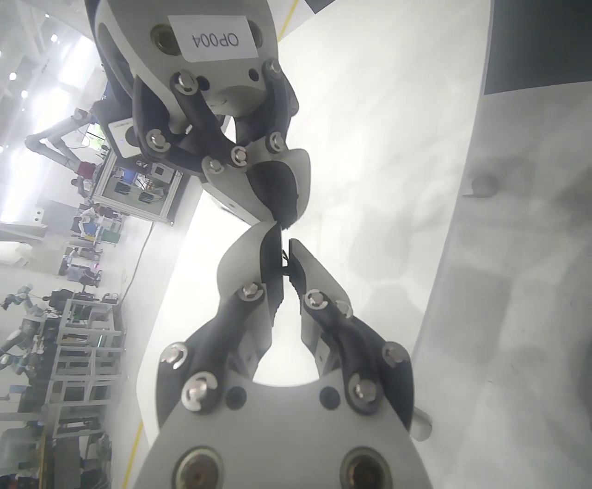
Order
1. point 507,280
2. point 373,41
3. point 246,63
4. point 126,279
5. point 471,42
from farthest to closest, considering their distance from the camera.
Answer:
point 126,279, point 507,280, point 373,41, point 471,42, point 246,63

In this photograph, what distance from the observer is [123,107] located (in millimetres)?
142

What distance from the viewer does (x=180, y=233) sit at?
2.75 metres

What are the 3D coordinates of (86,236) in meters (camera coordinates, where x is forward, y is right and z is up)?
(5.213, -4.959, 0.184)

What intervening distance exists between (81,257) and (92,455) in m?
4.12

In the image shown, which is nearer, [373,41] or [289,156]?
[289,156]

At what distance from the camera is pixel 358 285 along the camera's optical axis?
0.22 m

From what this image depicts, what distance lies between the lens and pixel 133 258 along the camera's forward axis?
418.9cm

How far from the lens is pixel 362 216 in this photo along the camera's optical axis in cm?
23.6

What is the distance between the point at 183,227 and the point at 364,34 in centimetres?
278.7

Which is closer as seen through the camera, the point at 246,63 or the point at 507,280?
the point at 246,63

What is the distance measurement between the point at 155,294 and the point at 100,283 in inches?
161.52

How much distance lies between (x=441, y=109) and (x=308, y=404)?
270 millimetres

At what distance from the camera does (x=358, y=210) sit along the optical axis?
0.24m

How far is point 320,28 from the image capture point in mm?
418

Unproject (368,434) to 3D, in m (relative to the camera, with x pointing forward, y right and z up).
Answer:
(0.051, 0.019, -0.046)

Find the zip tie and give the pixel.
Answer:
(287,267)

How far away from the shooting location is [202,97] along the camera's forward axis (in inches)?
3.57
